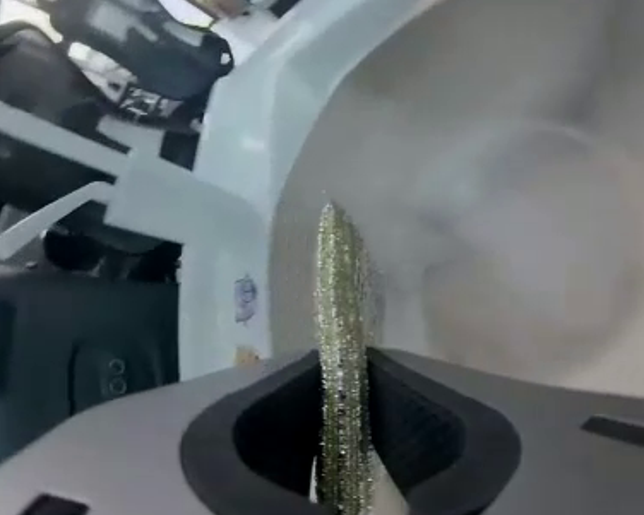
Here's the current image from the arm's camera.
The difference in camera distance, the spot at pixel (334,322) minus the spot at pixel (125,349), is -0.21 m.
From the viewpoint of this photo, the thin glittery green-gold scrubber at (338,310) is 0.10 m away.
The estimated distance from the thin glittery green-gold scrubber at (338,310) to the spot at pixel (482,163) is 0.17 m.
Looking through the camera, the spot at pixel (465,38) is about 0.13 m away.
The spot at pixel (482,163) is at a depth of 0.17 m.
